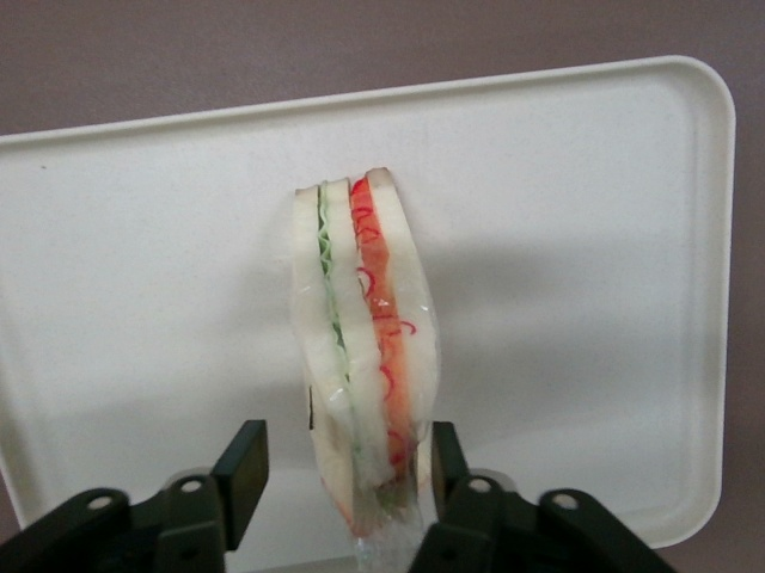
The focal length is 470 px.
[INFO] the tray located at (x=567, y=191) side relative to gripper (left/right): Right
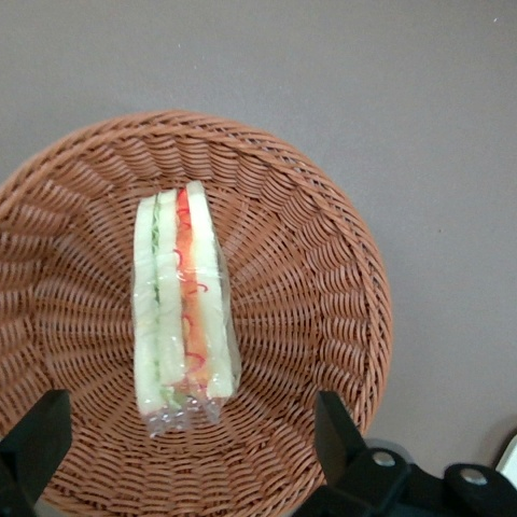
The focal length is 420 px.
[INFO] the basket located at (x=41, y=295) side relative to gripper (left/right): Left
